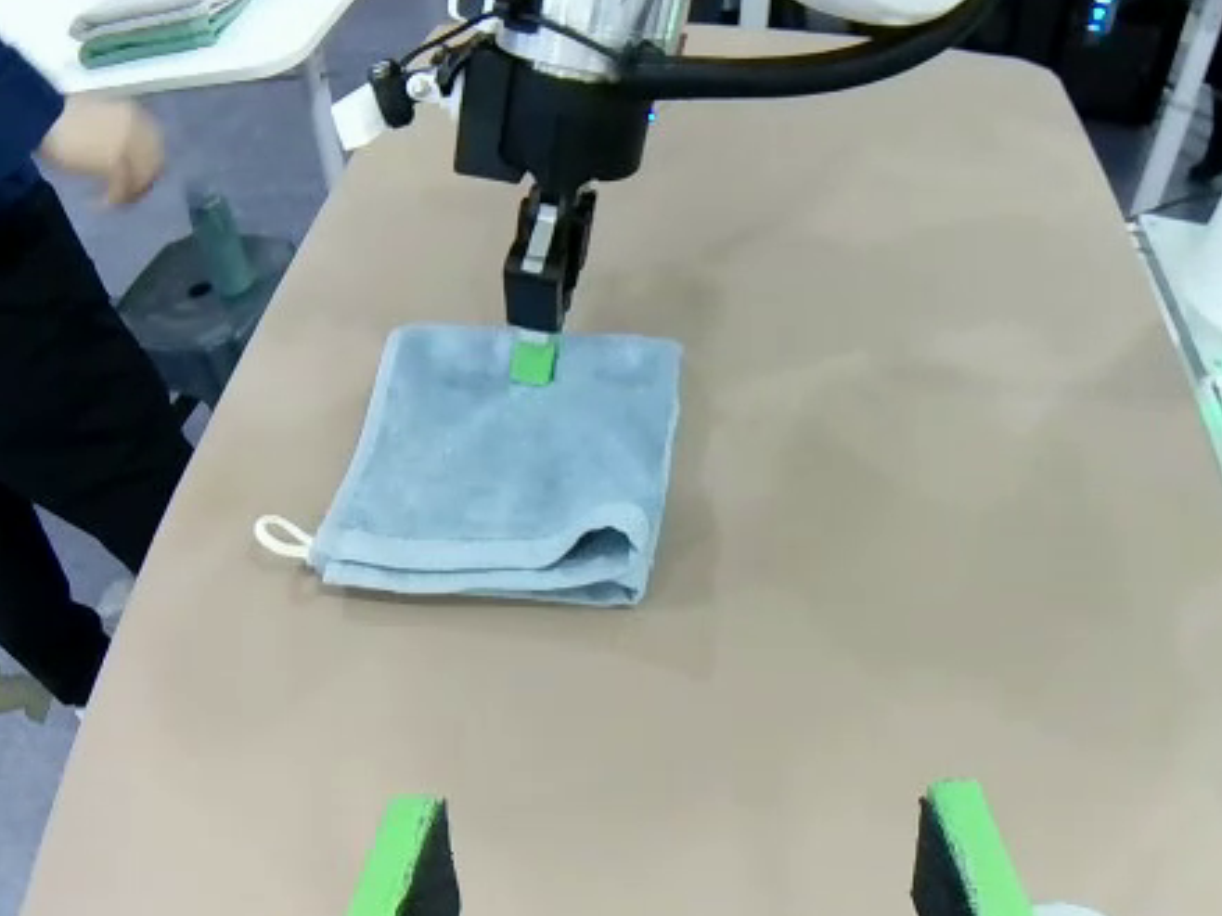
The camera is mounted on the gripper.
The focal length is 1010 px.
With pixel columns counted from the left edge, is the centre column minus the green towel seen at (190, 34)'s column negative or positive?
positive
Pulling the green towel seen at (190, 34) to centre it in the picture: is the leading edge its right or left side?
right
